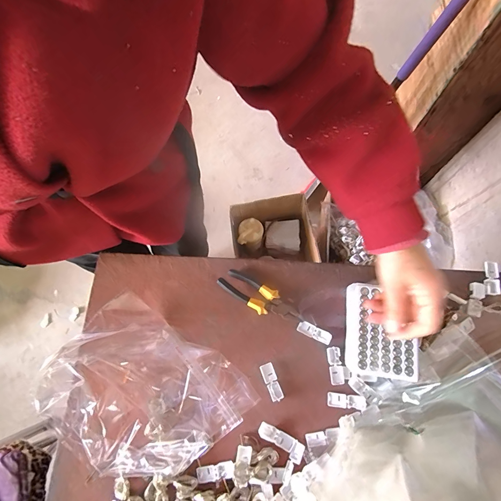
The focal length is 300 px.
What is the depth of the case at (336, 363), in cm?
47.8
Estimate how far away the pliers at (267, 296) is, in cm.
50.5
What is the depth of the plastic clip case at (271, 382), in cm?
47.5
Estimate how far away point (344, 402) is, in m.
0.460
